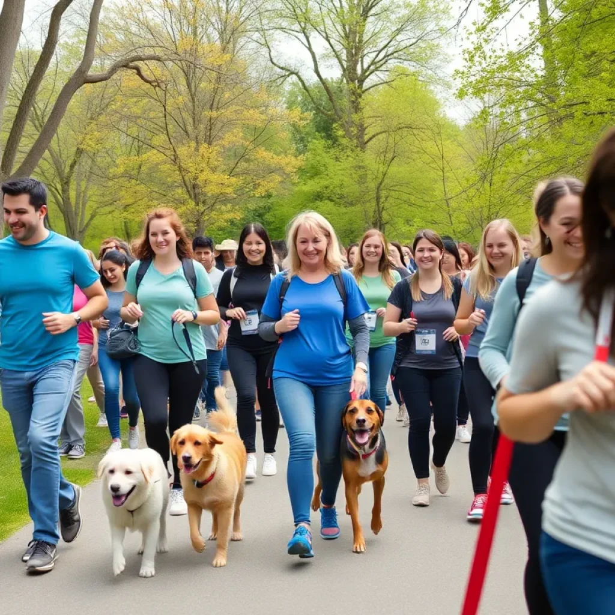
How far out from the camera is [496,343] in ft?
11.9

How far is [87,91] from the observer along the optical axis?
3409 cm

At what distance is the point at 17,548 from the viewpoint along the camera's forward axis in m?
6.00

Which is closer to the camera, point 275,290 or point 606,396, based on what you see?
point 606,396

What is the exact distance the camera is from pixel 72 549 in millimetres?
6008

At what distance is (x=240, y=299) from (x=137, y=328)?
1.68 meters

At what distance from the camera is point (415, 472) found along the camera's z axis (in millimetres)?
7184

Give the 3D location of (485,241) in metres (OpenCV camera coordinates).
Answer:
(1.30, -0.49, 6.29)

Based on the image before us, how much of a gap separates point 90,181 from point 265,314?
37.0m

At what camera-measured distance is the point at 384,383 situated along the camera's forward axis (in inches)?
347

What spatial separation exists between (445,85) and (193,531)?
123 ft

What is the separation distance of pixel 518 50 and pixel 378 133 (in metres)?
20.5

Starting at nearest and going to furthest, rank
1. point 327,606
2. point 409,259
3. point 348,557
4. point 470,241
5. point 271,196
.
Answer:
point 327,606 < point 348,557 < point 409,259 < point 470,241 < point 271,196

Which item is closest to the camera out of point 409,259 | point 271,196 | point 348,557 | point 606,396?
point 606,396

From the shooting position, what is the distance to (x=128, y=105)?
1280 inches

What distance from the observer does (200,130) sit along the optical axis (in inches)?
1260

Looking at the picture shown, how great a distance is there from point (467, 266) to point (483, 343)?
388 inches

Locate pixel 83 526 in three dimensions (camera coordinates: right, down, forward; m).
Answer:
(-1.72, 1.68, 6.58)

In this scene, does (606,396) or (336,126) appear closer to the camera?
(606,396)

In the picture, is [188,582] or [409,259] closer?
[188,582]

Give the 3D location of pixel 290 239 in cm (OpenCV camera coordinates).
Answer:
(-12, -48, 599)

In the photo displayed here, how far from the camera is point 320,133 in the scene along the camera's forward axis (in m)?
45.9

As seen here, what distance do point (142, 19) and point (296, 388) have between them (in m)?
28.0
